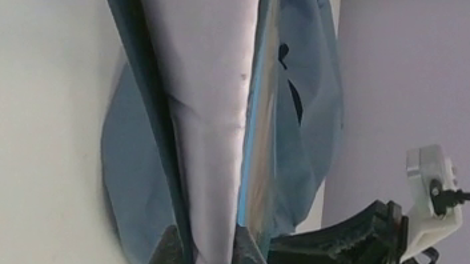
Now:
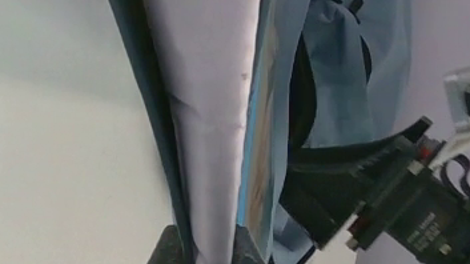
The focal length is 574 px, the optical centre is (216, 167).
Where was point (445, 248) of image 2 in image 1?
moved
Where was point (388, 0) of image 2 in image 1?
[313, 45]
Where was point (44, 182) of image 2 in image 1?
out of view
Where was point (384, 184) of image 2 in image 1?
moved
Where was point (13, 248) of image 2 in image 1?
out of view
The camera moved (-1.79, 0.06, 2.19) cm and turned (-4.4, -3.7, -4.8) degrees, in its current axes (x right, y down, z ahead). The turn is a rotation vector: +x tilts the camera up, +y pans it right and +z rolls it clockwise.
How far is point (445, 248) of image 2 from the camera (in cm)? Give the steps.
In image 1: it moved, so can't triangulate
Depth ≈ 40.4 cm
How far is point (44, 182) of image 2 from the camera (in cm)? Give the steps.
In image 1: out of view, so can't triangulate
Depth ≈ 35.7 cm
